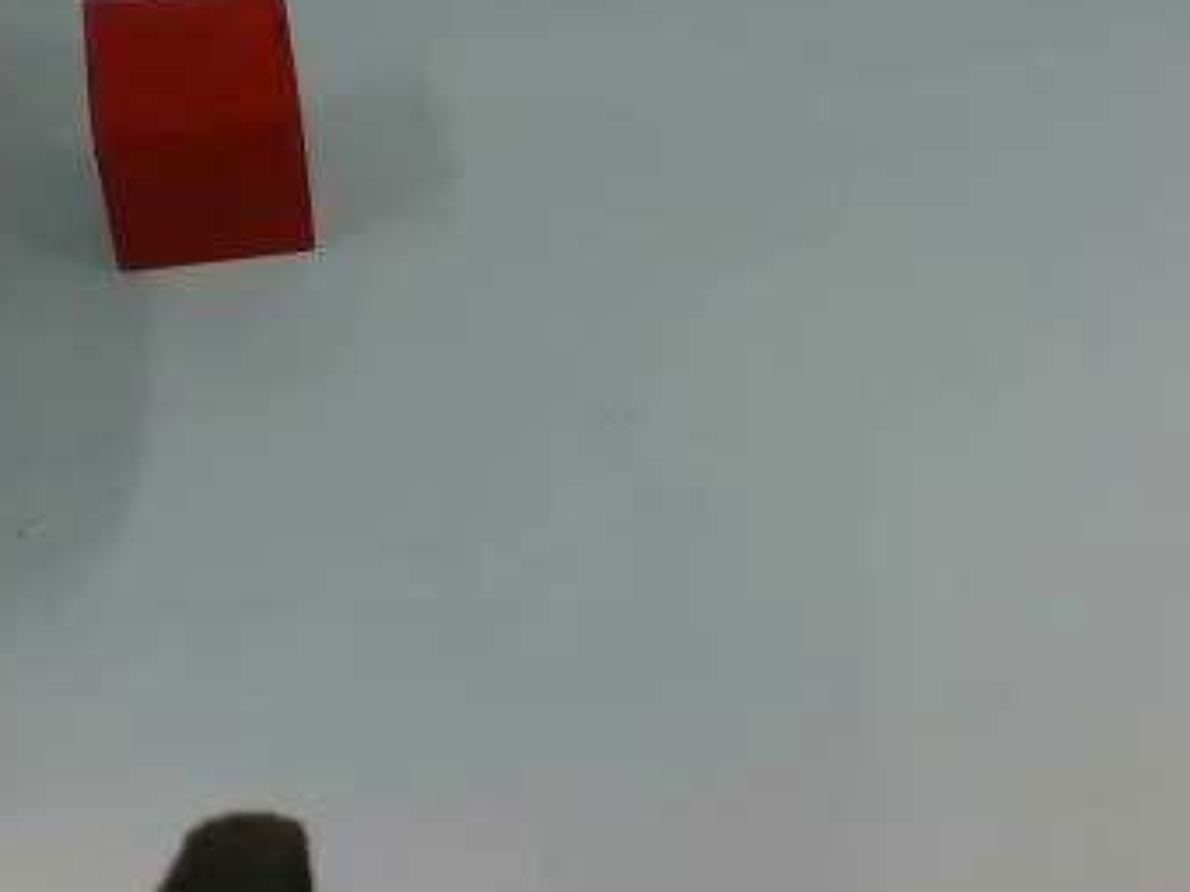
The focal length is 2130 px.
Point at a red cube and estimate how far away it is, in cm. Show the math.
Location: (204, 124)
Edges: (91, 137), (303, 114)
Span in pixels = sqrt((303 - 91)^2 + (137 - 114)^2) = 213 px
Physical span ≈ 4.9 cm
Distance from the camera = focal length * physical span / span in pixels = 2130 * 4.9 / 213 = 49.0 cm
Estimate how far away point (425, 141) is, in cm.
55.3
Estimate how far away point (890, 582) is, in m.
0.460
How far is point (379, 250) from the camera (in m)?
0.529
